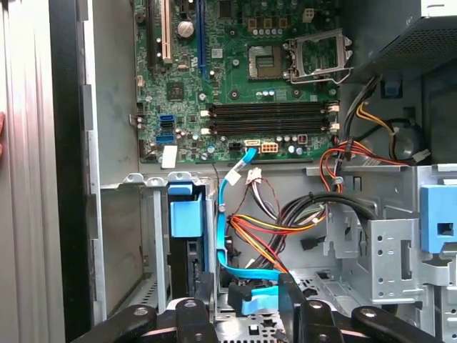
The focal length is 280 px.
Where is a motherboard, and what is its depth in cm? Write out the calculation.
Location: (232, 78)
Opposite edges: (136, 81), (334, 81)
Size in pixels = 334 - 136 = 198 px
Real size ≈ 24.1 cm
Depth = focal length × real size / size in pixels = 280 × 24.1 / 198 = 34.1 cm
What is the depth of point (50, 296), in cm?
37.4
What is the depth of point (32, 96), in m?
0.367
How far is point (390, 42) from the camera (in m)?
0.240
